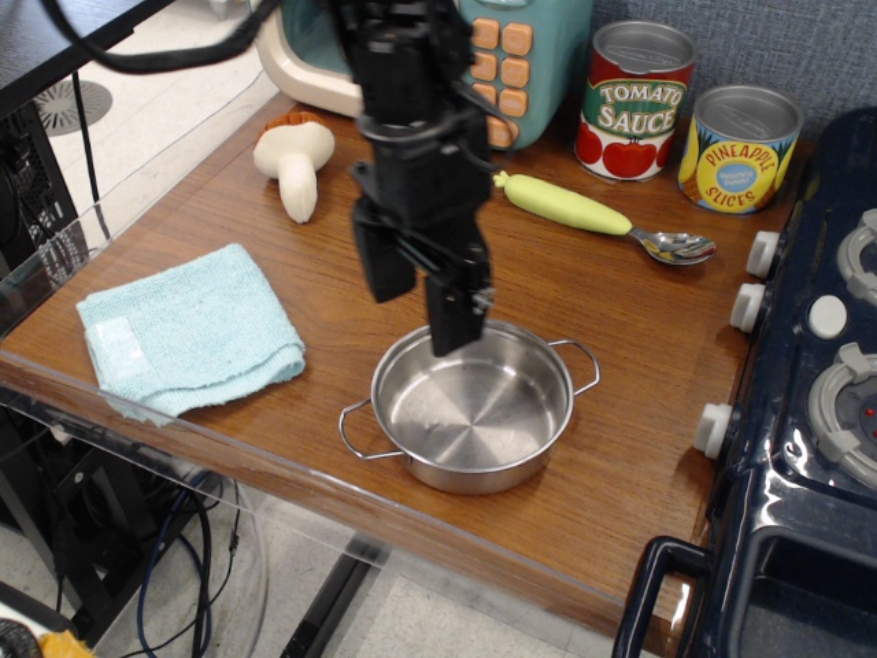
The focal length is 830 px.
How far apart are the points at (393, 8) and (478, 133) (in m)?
0.06
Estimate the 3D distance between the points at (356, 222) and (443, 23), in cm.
11.7
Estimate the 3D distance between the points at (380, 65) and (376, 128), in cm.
2.5
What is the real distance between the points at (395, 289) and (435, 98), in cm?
12.0
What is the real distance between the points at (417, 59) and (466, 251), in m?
0.08
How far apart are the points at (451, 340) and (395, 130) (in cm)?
9.9
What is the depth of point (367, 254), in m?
0.41
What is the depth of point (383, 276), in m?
0.42
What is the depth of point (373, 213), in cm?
40.4
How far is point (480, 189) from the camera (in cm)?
37.5
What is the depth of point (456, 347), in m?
0.39
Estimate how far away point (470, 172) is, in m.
0.37
